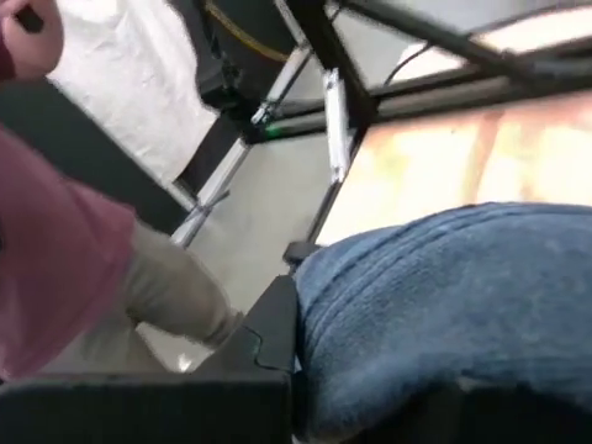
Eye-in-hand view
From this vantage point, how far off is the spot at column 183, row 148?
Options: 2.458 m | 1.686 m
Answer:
2.458 m
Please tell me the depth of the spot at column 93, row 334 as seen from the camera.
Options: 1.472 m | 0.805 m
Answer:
0.805 m
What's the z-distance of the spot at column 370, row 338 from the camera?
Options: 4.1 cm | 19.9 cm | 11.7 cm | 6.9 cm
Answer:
6.9 cm
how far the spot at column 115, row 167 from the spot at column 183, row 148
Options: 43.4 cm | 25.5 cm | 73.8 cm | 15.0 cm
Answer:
43.4 cm
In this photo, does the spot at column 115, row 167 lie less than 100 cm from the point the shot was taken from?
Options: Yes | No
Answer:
No
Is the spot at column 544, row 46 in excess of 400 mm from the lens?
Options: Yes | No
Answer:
Yes
